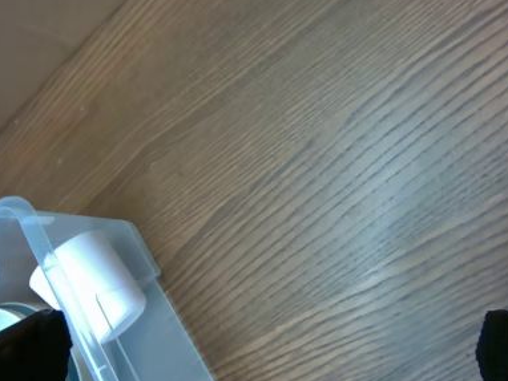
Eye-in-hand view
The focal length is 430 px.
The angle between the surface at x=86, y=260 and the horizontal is 75 deg.
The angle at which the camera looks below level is 65 deg.
